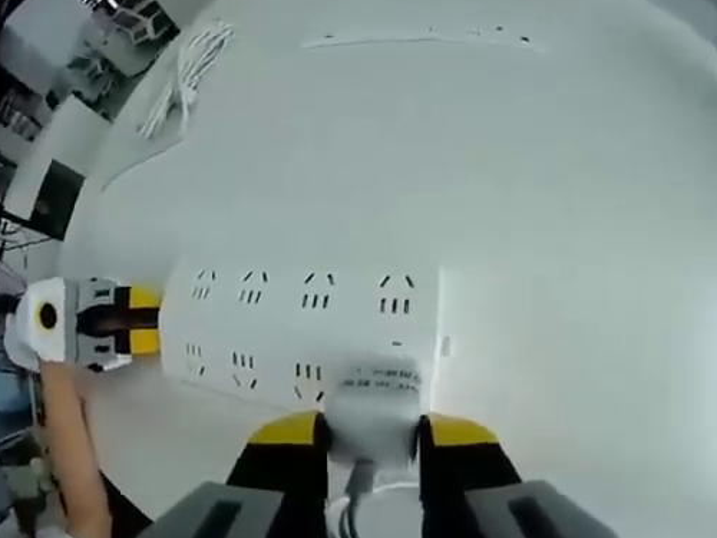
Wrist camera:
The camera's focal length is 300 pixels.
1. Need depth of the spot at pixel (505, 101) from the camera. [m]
0.21
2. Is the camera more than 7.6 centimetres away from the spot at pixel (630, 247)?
yes
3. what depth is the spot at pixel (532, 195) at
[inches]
7
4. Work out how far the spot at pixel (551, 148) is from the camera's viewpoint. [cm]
19
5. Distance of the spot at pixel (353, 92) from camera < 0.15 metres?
no
